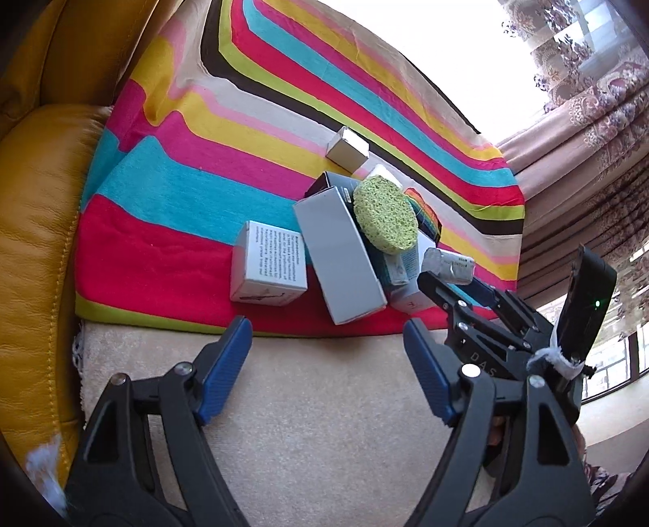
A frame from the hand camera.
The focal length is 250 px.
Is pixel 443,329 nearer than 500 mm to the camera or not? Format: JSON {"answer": true}
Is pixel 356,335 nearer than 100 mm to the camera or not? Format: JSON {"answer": false}
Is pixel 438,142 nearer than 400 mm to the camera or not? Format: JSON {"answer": false}
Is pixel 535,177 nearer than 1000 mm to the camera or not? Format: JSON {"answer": true}
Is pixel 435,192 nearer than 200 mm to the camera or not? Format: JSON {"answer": false}
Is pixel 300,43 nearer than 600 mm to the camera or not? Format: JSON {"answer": true}
